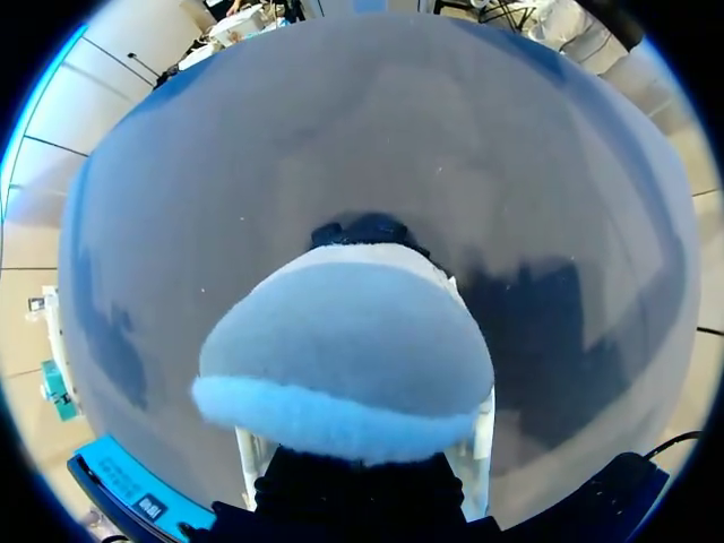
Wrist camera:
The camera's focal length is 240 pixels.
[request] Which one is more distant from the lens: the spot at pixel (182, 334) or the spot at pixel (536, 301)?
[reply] spot at pixel (182, 334)
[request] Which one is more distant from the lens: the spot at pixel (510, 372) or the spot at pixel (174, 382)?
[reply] spot at pixel (174, 382)
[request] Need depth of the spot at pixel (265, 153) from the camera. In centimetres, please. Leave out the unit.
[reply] 14.6
